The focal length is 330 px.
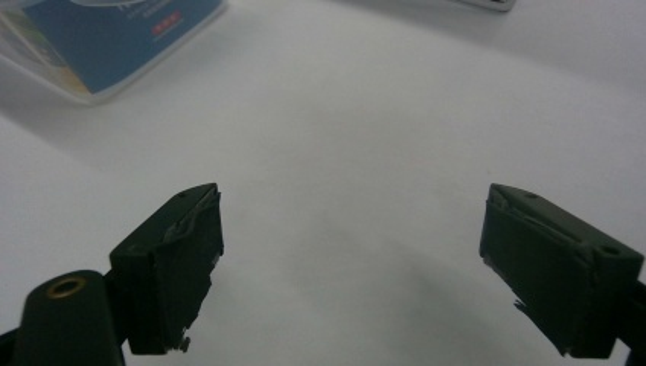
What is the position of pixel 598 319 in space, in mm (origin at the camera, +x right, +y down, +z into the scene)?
(53, 26, 63)

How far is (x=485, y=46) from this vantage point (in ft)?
0.621

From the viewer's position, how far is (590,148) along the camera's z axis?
15.3 cm

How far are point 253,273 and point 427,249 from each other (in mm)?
68

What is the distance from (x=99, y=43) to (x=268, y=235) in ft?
0.408

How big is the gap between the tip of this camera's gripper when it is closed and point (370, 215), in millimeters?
28

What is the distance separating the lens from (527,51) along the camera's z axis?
18.7 cm

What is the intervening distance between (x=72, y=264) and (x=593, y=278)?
0.534 ft

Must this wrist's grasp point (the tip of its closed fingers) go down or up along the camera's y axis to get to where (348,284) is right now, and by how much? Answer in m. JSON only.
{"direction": "down", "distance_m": 0.031}

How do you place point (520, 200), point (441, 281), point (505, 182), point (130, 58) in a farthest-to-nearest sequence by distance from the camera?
point (130, 58) → point (505, 182) → point (441, 281) → point (520, 200)

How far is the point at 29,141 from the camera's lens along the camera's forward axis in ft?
0.520

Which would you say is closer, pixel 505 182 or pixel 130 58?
pixel 505 182

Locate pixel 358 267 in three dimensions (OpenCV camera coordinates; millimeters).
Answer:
(14, 32, 126)

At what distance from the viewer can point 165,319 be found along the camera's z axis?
0.065 meters

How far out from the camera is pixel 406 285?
12.3cm

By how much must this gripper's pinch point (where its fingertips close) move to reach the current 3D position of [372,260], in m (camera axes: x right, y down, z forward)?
(0.010, 0.023, 0.015)

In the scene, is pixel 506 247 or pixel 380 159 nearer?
pixel 506 247

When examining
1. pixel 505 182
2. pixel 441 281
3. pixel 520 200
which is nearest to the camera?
pixel 520 200

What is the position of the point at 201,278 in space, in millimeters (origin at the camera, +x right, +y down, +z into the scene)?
(-29, 23, 81)

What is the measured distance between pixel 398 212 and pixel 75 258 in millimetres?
130

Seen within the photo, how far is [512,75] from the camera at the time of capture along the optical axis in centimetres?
17.8

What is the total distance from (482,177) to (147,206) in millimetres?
146

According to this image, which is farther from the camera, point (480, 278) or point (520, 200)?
point (480, 278)

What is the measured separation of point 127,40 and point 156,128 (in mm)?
49

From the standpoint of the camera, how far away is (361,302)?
120 mm

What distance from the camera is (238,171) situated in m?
0.148

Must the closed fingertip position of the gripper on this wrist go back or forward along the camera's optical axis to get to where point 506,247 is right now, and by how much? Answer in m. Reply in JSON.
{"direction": "back", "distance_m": 0.028}
